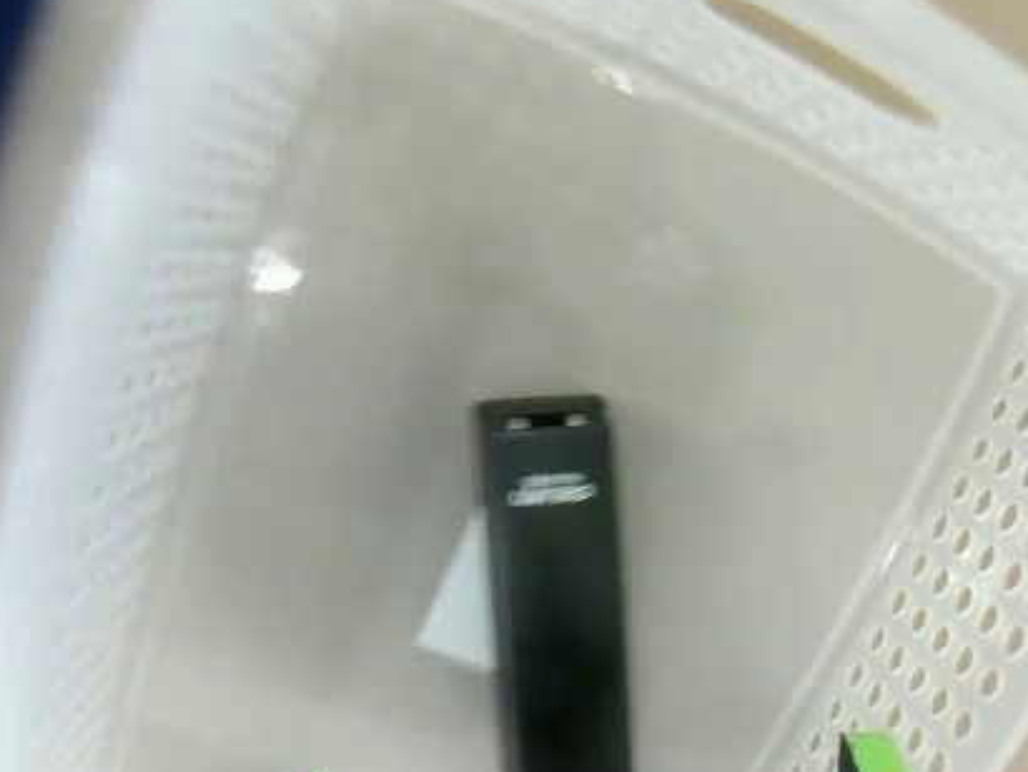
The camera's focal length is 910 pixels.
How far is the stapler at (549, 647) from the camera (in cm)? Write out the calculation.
True size ≈ 2.9 cm
Edge pixels: (495, 651), (625, 642)
Apparent size = √((625 − 495)² + (651 − 642)²) = 130 px
Depth = focal length × true size ÷ apparent size = 910 × 2.9 ÷ 130 = 20.3 cm
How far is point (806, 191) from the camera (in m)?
0.211
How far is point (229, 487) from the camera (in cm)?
22.9
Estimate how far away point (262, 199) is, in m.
0.198
